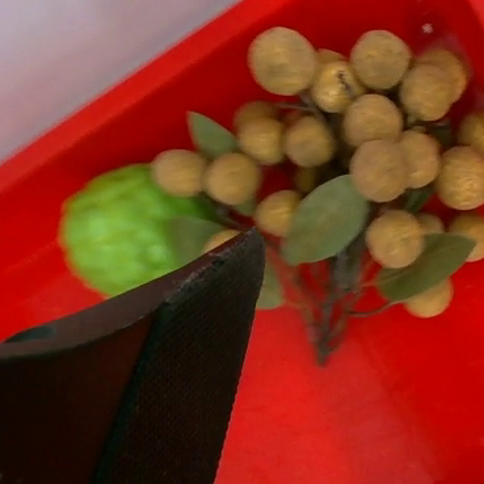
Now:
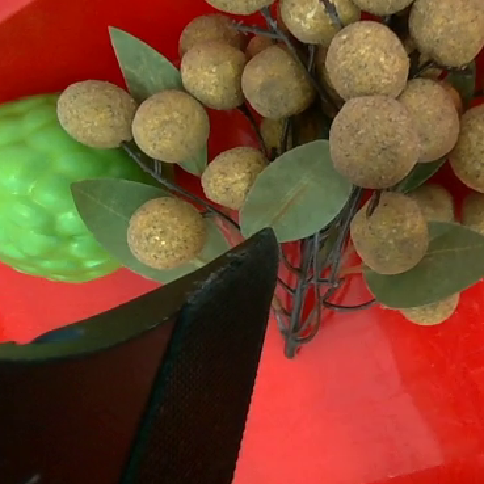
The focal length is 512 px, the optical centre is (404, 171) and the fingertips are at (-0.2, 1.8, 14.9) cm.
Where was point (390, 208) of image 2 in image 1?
[394, 217]
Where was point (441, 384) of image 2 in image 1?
[444, 377]
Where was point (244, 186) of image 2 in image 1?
[287, 217]
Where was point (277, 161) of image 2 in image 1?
[312, 194]
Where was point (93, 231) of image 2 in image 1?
[175, 258]
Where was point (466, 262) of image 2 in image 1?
[450, 257]
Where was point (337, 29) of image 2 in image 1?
[352, 101]
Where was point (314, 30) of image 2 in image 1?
[335, 102]
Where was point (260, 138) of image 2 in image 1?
[296, 186]
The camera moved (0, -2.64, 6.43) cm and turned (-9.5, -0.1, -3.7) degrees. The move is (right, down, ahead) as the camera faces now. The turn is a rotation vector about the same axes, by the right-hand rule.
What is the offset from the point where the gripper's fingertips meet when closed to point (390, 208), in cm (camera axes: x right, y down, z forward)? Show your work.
In image 1: (394, 217)
Lens distortion: small
Without the rotation = (394, 217) rotated by (9.5, 0.1, 3.7) degrees = (395, 131)
Shift in y = 131 - 208 = -77 px
Pixels from centre = 131 - 171 = -40 px
Depth = (focal length * move down - pixels from centre * move ahead) / shift = (512 * (-2.64) - (-40) * 6.43) / (-77) = (-1351.68 - (-257.2)) / (-77) = -1094.48 / (-77) = 14.2 cm
Right of the camera = (x - centre x) * depth / focal length = (390 - 404) * 14.2 / 512 = -0.4 cm
Down from the camera = (y - centre y) * depth / focal length = (208 - 171) * 14.2 / 512 = 1.0 cm
Offset = (right, down, depth) - fingertips = (-0.4, 1.0, 14.2) - (-0.2, 1.8, 14.9) = (-0.2, -0.8, -0.7) cm
Is that point where the fingertips would close? maybe
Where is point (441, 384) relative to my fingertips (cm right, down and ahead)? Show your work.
In image 1: (444, 377)
Lens distortion: small
Without the rotation = (444, 377) rotated by (9.5, 0.1, 3.7) degrees = (433, 286)
Shift in y = 286 - 384 = -98 px
Pixels from centre = 286 - 171 = 115 px
Depth = (focal length * move down - pixels from centre * move ahead) / shift = (512 * (-2.64) - 115 * 6.43) / (-98) = (-1351.68 - 739.45) / (-98) = -2091.13 / (-98) = 21.3 cm
Right of the camera: about 1.6 cm
Down from the camera: about 9.0 cm
Offset = (right, down, depth) - fingertips = (1.6, 9.0, 21.3) - (-0.2, 1.8, 14.9) = (1.8, 7.2, 6.4) cm
Is that point where the fingertips would close? no
